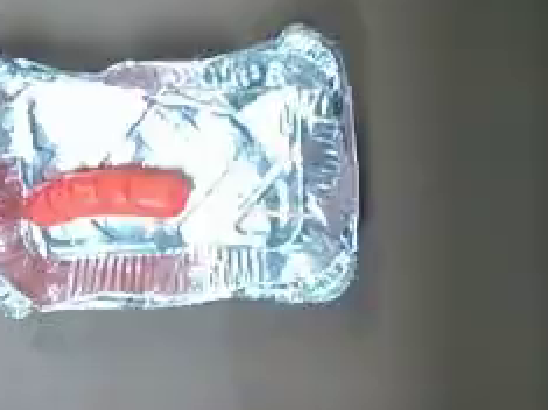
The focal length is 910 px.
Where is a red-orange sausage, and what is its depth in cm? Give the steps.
Location: (124, 189)
Edge pixels: (25, 201), (190, 187)
Size in pixels = √((190 - 25)² + (201 - 187)²) = 166 px
Actual size ≈ 10.3 cm
Distance = focal length × actual size / size in pixels = 910 × 10.3 / 166 = 56.5 cm
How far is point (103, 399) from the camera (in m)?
0.603
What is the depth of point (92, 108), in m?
0.556
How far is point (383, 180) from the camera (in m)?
0.557
